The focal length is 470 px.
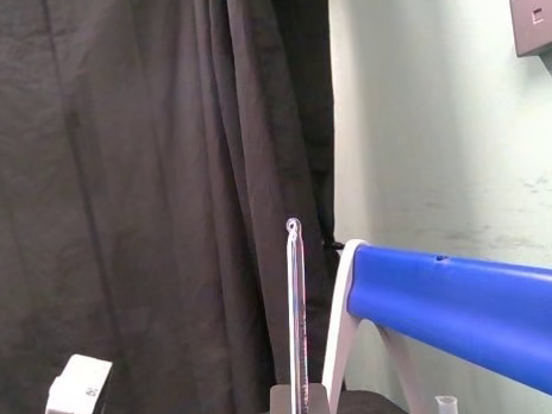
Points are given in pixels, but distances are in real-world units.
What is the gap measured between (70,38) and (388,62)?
29.22 inches

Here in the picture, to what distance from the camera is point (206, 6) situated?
101.5cm

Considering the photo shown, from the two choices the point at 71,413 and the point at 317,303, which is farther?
the point at 317,303

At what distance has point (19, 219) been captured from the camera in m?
1.109

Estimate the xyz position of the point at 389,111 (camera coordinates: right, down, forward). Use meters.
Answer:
(0.258, -0.217, 1.079)

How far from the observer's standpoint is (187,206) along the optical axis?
44.20 inches

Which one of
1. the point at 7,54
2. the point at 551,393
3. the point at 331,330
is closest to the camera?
the point at 551,393

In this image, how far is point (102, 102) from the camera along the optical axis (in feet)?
3.692

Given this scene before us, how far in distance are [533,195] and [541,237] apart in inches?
2.60

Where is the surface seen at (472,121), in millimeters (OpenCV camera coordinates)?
(348, -150, 838)

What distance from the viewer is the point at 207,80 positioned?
1022mm

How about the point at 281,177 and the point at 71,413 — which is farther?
the point at 281,177

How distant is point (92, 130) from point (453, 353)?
1016 mm

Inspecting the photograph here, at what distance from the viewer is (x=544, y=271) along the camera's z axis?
278 mm

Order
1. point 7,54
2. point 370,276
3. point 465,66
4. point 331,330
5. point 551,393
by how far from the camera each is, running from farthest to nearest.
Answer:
1. point 7,54
2. point 465,66
3. point 331,330
4. point 370,276
5. point 551,393

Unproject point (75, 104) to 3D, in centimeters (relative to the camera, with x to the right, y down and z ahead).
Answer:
(-47.8, -24.5, 111.9)

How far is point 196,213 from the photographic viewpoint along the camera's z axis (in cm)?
110.9

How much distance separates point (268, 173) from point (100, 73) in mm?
542

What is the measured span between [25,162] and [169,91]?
0.383 metres

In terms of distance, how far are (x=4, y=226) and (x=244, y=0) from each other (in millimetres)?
765

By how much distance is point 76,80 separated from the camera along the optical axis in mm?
1119

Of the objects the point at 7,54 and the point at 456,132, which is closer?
the point at 456,132

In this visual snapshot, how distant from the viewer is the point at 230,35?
0.937 metres
